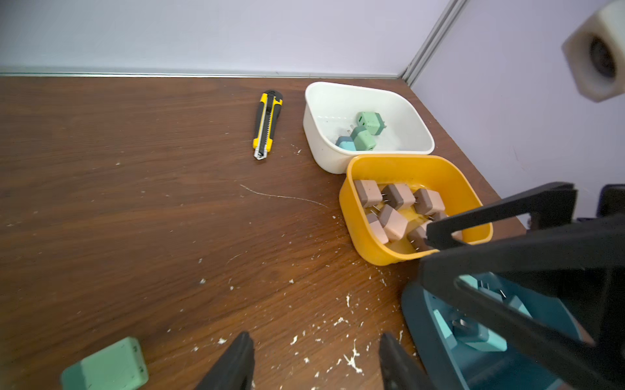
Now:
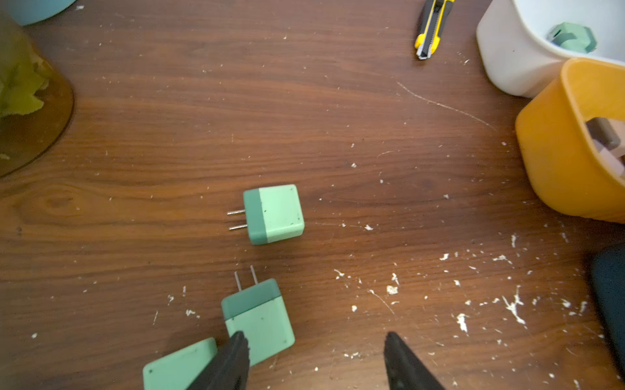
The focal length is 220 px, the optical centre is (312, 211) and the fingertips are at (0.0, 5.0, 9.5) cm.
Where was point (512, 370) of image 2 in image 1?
out of view
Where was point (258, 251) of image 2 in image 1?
out of view
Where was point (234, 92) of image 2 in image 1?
[55, 241]
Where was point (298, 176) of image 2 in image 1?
[141, 314]
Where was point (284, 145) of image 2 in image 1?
[123, 284]
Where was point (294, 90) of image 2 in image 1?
[131, 220]
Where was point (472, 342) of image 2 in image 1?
out of view
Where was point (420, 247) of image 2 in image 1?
[272, 340]
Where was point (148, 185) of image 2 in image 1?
out of view
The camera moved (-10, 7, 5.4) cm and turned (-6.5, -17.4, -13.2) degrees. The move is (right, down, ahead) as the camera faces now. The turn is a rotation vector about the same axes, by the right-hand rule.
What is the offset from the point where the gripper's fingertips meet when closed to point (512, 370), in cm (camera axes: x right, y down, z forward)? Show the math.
In image 1: out of view, so can't triangulate
Depth by eye ≈ 19.1 cm
Right of the camera ≈ 17.5 cm
Down from the camera ≈ 12.9 cm
From the fingertips = (right, down, depth) − fingertips = (17.5, 12.9, 19.1) − (0.0, 5.0, 9.5) = (17.5, 7.9, 9.6) cm
Is that point where the fingertips would close? no
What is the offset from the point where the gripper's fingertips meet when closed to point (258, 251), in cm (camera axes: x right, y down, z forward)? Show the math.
In image 1: out of view, so can't triangulate
Depth by eye ≈ 19.4 cm
Right of the camera ≈ -4.8 cm
Down from the camera ≈ 3.3 cm
From the fingertips = (right, down, depth) − fingertips = (-4.8, 3.3, 19.4) − (0.0, 5.0, 9.5) = (-4.8, -1.7, 9.9) cm
Is that point where the fingertips would close? no
